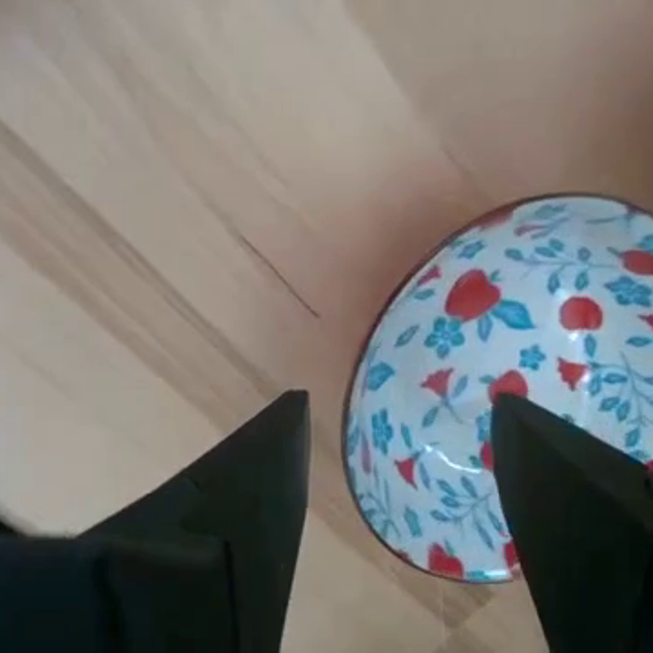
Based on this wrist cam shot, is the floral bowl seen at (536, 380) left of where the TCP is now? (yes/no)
No
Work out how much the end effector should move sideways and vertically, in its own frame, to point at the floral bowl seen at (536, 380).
Move the gripper 5.6 cm right and 3.6 cm down.
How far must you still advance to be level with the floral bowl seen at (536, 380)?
9.5 cm or so.
